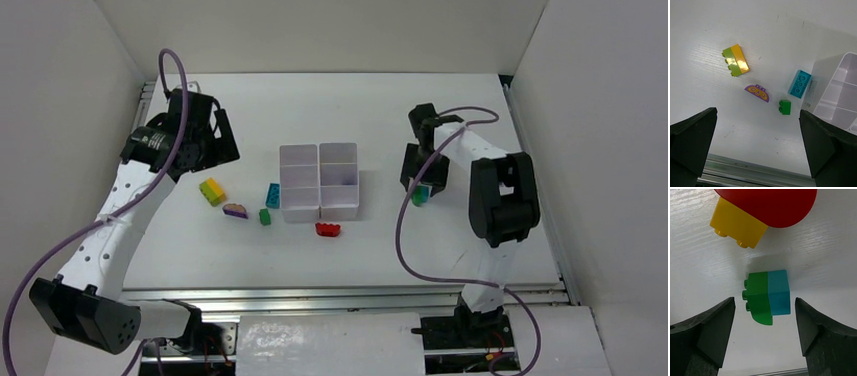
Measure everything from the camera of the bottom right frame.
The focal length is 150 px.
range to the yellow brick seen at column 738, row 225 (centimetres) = 9
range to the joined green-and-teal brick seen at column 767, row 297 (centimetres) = 13
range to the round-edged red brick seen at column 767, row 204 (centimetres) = 9
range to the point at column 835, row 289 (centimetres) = 17
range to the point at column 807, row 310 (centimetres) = 11
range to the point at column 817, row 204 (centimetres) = 11
